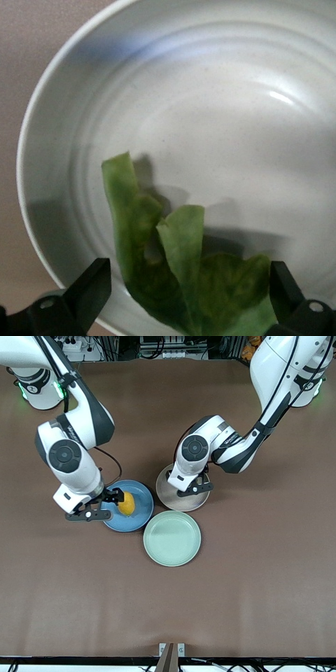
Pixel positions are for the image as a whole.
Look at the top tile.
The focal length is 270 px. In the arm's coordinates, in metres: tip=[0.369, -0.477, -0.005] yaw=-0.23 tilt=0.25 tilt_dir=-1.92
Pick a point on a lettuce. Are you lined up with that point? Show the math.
Lettuce: at (180, 269)
Spot straight below the gripper: (191, 273)
Error right in the picture ≈ 0.000 m
Error up in the picture ≈ 0.033 m
Picture right, in the arm's axes = (cos(yaw), sin(yaw)) = (cos(-0.23), sin(-0.23)) = (0.974, -0.228)
Picture up, in the arm's axes = (-sin(yaw), cos(yaw)) = (0.228, 0.974)
Move = error right · picture right + error up · picture up = 0.000 · (0.974, -0.228) + 0.033 · (0.228, 0.974) = (0.008, 0.032) m
Goal = tip + move = (0.369, -0.477) + (0.008, 0.032) = (0.377, -0.445) m
Distance to move = √(0.008² + 0.032²) = 0.033 m
Lined up (within 0.02 m)? 0.033 ≥ 0.02, so no
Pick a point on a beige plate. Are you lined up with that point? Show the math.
Beige plate: at (276, 140)
Spot straight below the gripper: (191, 273)
Error right in the picture ≈ 0.044 m
Error up in the picture ≈ 0.084 m
Picture right, in the arm's axes = (cos(yaw), sin(yaw)) = (cos(-0.23), sin(-0.23)) = (0.974, -0.228)
Picture up, in the arm's axes = (-sin(yaw), cos(yaw)) = (0.228, 0.974)
Move = error right · picture right + error up · picture up = 0.044 · (0.974, -0.228) + 0.084 · (0.228, 0.974) = (0.062, 0.072) m
Goal = tip + move = (0.369, -0.477) + (0.062, 0.072) = (0.431, -0.405) m
Distance to move = √(0.062² + 0.072²) = 0.095 m
Lined up (within 0.02 m)? 0.095 ≥ 0.02, so no
